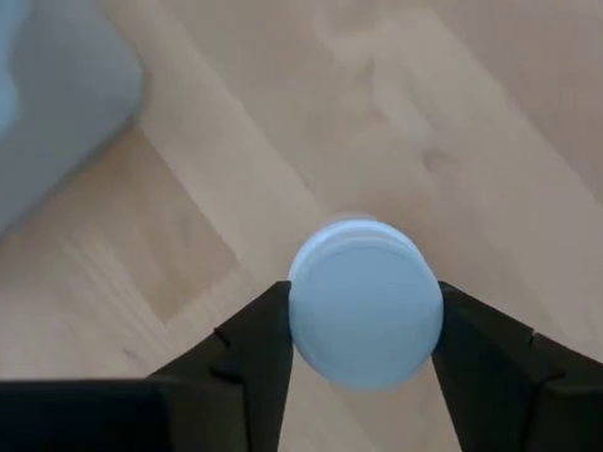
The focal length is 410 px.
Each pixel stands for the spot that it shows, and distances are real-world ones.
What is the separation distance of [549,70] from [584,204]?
6.1cm

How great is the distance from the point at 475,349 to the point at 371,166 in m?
0.12

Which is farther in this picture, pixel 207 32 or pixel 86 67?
pixel 207 32

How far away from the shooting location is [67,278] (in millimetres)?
211

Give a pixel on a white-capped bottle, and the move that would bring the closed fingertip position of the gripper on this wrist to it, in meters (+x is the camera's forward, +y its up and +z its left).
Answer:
(364, 301), offset (-0.016, 0.002, 0.001)

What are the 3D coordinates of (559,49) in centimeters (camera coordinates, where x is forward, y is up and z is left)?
(17.6, 7.9, -11.5)

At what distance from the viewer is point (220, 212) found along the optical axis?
199 millimetres

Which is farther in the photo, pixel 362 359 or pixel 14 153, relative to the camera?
pixel 14 153

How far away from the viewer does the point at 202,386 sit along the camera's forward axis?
0.05 metres

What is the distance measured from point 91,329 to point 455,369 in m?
0.19

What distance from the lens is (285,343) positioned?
8.8 centimetres

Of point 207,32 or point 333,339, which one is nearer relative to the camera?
point 333,339

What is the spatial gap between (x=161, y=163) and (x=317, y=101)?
0.08 metres

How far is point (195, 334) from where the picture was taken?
0.651ft

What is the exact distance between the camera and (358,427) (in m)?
0.18

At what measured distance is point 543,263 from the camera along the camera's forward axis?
0.568 feet

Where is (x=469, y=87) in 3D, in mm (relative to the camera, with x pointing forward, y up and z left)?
(182, 63, -77)

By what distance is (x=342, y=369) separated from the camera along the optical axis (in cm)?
9.6
